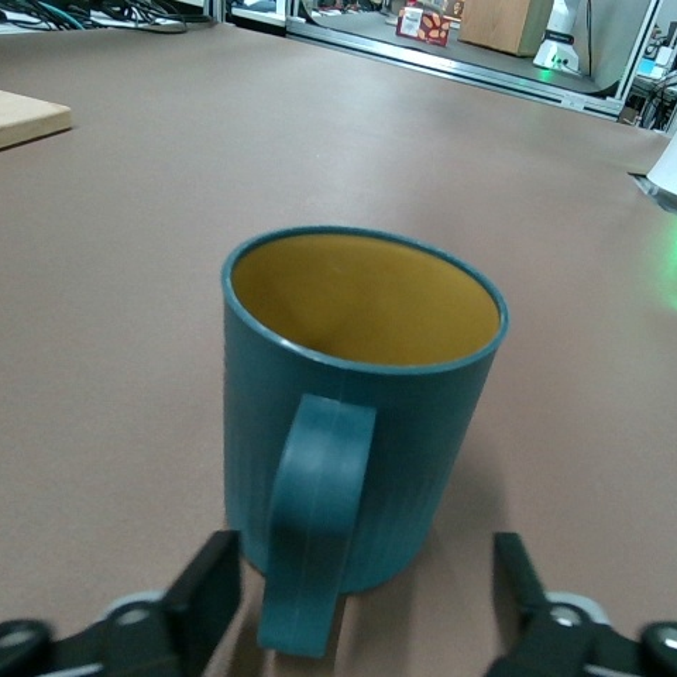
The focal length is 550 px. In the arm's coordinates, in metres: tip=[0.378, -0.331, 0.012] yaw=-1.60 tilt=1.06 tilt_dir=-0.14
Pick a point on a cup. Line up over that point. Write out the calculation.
Cup: pixel (370, 408)
Spot straight below the gripper: (367, 551)
Gap right in the picture ~ -0.009 m
Gap up in the picture ~ -0.005 m (measured in the arm's xy plane; from this camera angle, the point appears above the landing spot)
Picture right, in the arm's axes = (cos(yaw), sin(yaw)) = (cos(-1.60), sin(-1.60)) = (-0.029, -1.000)
Picture up, in the arm's axes = (-sin(yaw), cos(yaw)) = (1.000, -0.029)
Move = gap right * picture right + gap up * picture up = -0.009 * (-0.029, -1.000) + (-0.005) * (1.000, -0.029) = (-0.005, 0.009) m
Goal = tip + move = (0.378, -0.331) + (-0.005, 0.009) = (0.373, -0.322) m
Distance to move = sqrt((-0.005)**2 + 0.009**2) = 0.010 m
Lined up to begin with (within 0.02 m)? 0.010 < 0.02, so yes
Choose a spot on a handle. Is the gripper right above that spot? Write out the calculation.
Handle: pixel (313, 522)
Spot straight below the gripper: (367, 551)
Gap right in the picture ~ -0.017 m
Gap up in the picture ~ -0.029 m (measured in the arm's xy plane; from this camera angle, the point appears above the landing spot)
Picture right, in the arm's axes = (cos(yaw), sin(yaw)) = (cos(-1.60), sin(-1.60)) = (-0.029, -1.000)
Picture up, in the arm's axes = (-sin(yaw), cos(yaw)) = (1.000, -0.029)
Move = gap right * picture right + gap up * picture up = -0.017 * (-0.029, -1.000) + (-0.029) * (1.000, -0.029) = (-0.029, 0.018) m
Goal = tip + move = (0.378, -0.331) + (-0.029, 0.018) = (0.349, -0.313) m
Distance to move = sqrt((-0.029)**2 + 0.018**2) = 0.034 m
Lined up (within 0.02 m)? 0.034 >= 0.02, so no
